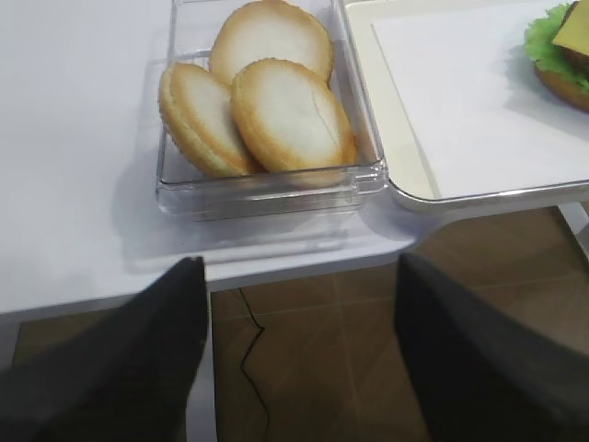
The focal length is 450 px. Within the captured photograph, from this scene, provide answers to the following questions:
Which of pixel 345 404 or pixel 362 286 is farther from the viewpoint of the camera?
pixel 362 286

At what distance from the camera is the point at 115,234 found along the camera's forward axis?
30.3 cm

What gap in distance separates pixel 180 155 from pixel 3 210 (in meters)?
0.135

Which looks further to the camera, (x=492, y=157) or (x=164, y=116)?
(x=492, y=157)

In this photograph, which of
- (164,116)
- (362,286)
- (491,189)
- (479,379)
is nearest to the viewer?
(479,379)

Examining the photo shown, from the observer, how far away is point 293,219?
1.002ft

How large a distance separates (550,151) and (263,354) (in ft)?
2.705

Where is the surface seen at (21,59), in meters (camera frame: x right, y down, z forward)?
(-0.251, -0.129, 0.417)

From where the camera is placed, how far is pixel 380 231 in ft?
0.976

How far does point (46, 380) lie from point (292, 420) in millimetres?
968

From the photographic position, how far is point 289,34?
0.354m

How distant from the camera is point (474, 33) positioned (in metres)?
0.416

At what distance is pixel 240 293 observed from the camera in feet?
3.661

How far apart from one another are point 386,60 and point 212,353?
820mm

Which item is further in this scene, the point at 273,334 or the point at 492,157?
the point at 273,334

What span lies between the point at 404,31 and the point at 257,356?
800mm

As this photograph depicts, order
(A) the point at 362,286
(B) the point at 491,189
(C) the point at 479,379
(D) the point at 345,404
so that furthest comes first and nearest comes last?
(A) the point at 362,286 → (D) the point at 345,404 → (B) the point at 491,189 → (C) the point at 479,379

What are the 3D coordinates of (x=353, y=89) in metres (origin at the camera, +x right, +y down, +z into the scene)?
(0.041, -0.078, 0.319)

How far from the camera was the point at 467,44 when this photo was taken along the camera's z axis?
407mm

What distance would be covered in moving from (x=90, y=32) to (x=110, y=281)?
0.894 feet

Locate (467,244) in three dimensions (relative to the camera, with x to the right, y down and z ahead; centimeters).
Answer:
(43.5, 11.2, 114.8)

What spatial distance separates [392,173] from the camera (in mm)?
321

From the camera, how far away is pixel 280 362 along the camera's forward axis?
39.43 inches
